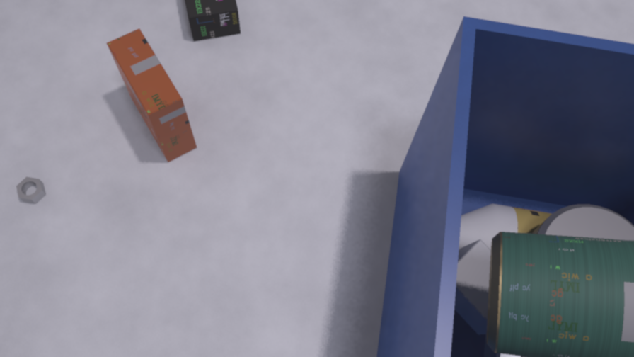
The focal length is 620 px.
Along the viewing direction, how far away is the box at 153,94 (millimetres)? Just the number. 476
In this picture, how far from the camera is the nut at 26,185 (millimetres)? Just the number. 530
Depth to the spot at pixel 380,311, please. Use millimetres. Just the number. 506
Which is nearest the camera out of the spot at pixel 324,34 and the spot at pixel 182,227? spot at pixel 182,227
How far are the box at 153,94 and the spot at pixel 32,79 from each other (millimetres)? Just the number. 172
